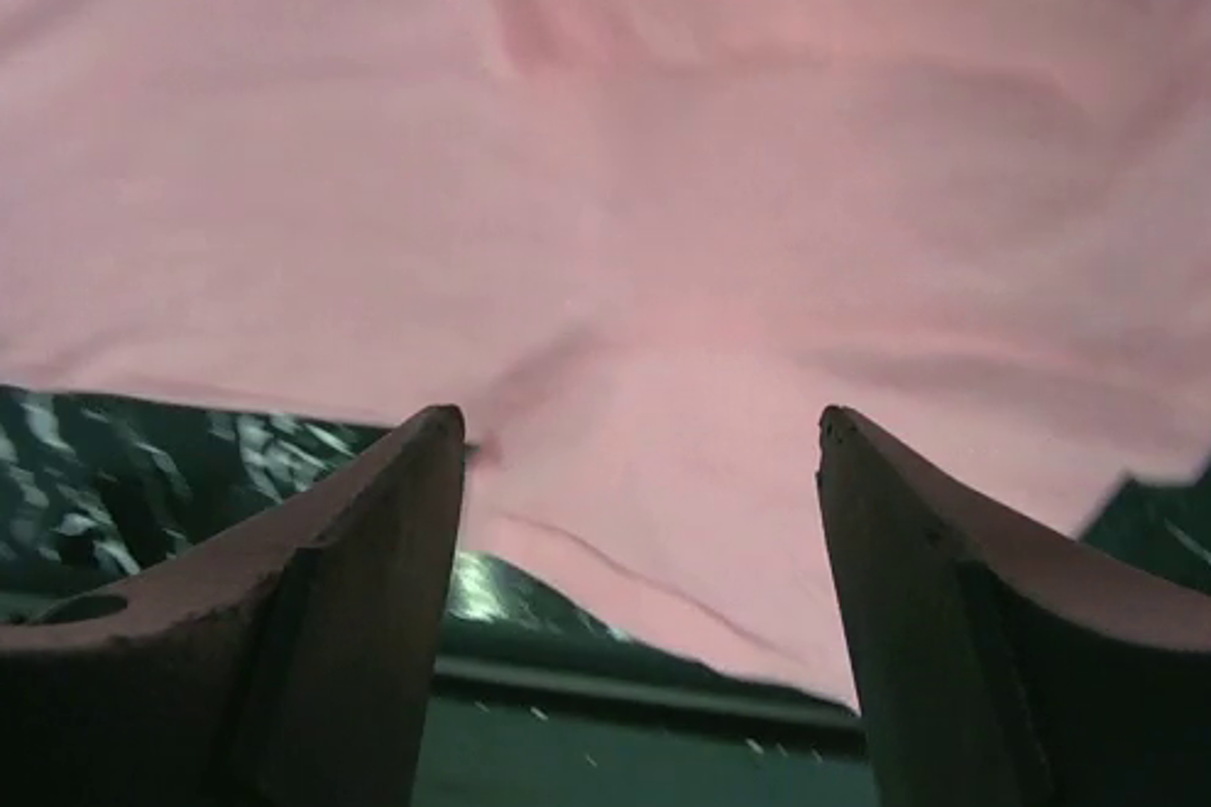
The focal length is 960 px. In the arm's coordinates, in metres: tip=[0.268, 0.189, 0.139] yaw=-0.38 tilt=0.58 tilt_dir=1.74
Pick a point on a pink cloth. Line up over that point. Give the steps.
Pink cloth: at (644, 86)
Spot straight below the gripper: (787, 212)
Offset right in the image ~ -0.040 m
Offset up in the image ~ 0.033 m
Image right, in the arm's axes = (cos(yaw), sin(yaw)) = (cos(-0.38), sin(-0.38)) = (0.929, -0.371)
Image up, in the arm's axes = (-sin(yaw), cos(yaw)) = (0.371, 0.929)
Move = offset right * image right + offset up * image up = -0.040 * (0.929, -0.371) + 0.033 * (0.371, 0.929) = (-0.025, 0.045) m
Goal = tip + move = (0.268, 0.189) + (-0.025, 0.045) = (0.243, 0.234) m
Length of the move = sqrt((-0.025)**2 + 0.045**2) = 0.051 m
Lined up to begin with (within 0.02 m)? 0.051 >= 0.02, so no
